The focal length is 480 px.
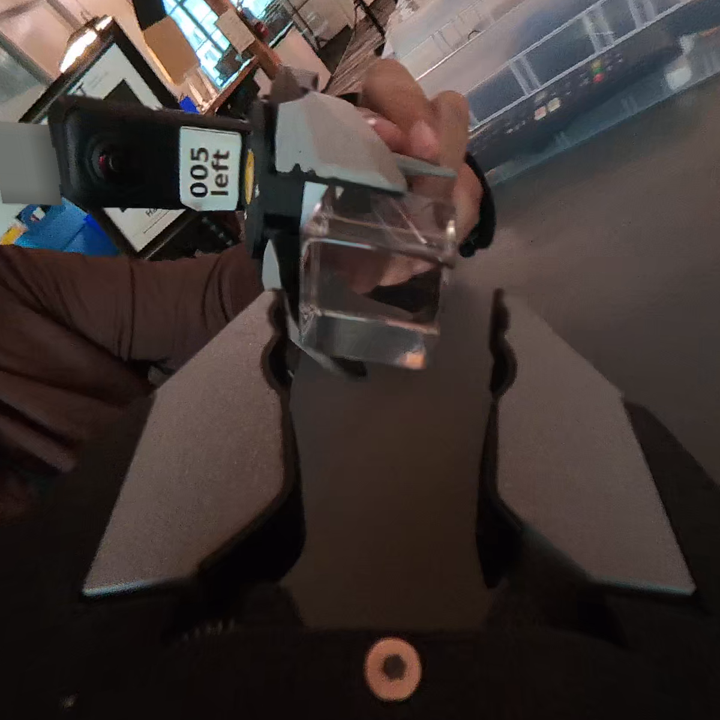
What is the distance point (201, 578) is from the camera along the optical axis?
65 mm

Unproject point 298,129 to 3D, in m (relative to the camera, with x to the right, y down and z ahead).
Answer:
(-0.020, -0.076, 0.157)

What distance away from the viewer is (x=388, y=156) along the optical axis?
12.4 cm

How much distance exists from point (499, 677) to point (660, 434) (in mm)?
53

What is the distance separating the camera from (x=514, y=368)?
0.10 m

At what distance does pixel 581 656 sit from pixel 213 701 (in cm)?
3.8

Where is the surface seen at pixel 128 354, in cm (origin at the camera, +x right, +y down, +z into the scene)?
(-22.4, -0.7, 48.5)

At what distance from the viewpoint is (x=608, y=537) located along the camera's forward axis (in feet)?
0.22

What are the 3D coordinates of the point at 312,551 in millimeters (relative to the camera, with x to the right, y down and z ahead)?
(-25, 103, 270)

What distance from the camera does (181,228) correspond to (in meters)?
0.85

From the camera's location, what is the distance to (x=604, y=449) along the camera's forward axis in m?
0.08

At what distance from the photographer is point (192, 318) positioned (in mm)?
487

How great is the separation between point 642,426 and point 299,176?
0.13m

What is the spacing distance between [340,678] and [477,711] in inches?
0.54

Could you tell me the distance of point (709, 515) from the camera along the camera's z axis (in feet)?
0.23

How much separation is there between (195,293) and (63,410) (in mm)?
150

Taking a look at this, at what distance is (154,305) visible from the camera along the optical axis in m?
0.48
